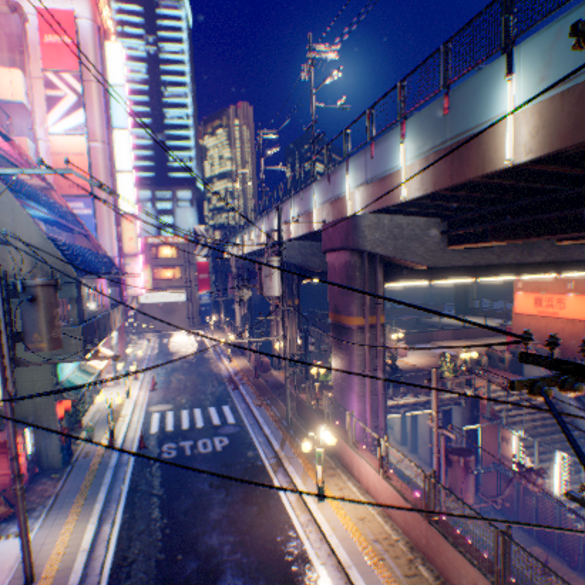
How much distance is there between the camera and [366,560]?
35.2ft

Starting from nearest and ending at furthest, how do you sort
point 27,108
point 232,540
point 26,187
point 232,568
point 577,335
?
point 232,568 → point 232,540 → point 26,187 → point 577,335 → point 27,108

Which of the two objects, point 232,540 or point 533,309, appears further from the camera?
point 533,309

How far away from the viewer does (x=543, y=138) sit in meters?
9.98

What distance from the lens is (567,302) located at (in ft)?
95.8

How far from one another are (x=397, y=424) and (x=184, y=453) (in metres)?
19.6

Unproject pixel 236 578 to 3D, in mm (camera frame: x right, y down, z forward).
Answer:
(-1349, 6970, 10535)

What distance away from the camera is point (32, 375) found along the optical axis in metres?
16.8

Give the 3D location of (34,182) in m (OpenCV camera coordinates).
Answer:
(-16.74, -6.97, 30.07)

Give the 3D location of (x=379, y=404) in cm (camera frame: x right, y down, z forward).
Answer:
(371, 488, 1918)

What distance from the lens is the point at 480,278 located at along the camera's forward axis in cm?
2151

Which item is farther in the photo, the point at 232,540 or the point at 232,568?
the point at 232,540

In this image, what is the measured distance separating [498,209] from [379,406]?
9.01 meters

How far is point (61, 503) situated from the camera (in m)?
14.2

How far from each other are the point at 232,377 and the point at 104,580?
2104 centimetres

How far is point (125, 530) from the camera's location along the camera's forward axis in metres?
12.9

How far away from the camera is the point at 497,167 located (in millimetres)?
11353

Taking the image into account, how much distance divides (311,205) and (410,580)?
65.0 feet

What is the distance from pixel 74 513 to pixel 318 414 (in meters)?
9.52

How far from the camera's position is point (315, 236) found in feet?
97.6

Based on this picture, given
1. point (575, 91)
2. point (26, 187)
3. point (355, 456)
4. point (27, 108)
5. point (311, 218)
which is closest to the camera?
point (575, 91)

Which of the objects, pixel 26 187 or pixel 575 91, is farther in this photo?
pixel 26 187

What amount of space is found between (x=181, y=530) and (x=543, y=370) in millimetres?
21900
